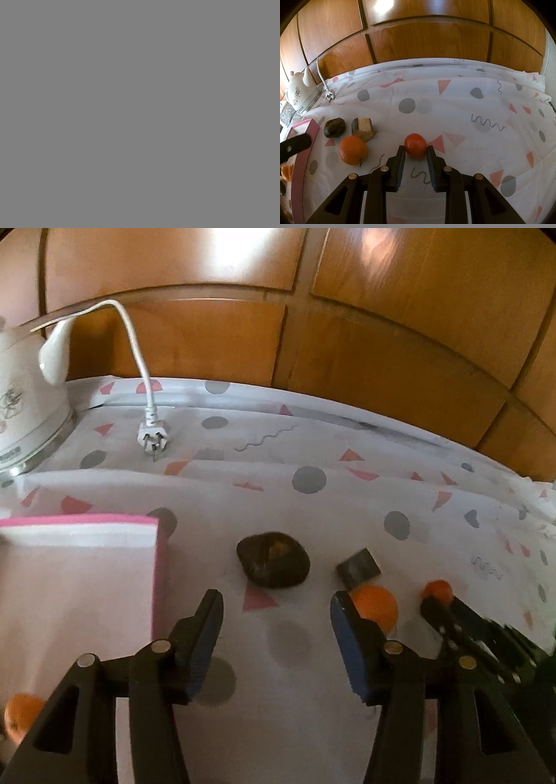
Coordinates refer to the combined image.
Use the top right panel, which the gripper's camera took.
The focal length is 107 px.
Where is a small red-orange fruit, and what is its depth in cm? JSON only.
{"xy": [415, 144], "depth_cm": 11.1}
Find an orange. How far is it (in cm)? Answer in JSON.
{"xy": [352, 150], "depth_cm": 10.4}
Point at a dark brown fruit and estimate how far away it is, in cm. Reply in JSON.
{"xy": [334, 127], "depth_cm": 13.8}
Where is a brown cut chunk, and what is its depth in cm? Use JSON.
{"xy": [362, 128], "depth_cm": 12.9}
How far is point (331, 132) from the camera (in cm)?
13.5
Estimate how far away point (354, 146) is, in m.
0.106
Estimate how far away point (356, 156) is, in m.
0.106
